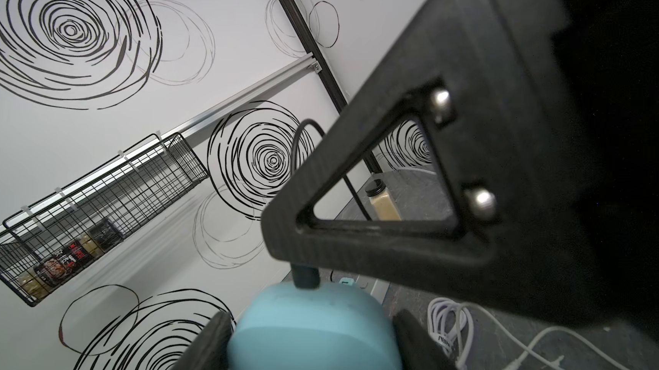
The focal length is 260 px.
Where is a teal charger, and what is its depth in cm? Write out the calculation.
Pixel: (314, 341)
Opposite edges: (230, 339), (395, 339)
Size in the image = 395 - 230 = 165 px
Physical size ≈ 5.1 cm
Distance = focal length × physical size / size in the image = 260 × 5.1 / 165 = 8.0 cm
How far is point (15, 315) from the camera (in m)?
0.433
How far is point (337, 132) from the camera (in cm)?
6.8
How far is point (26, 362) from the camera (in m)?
0.433
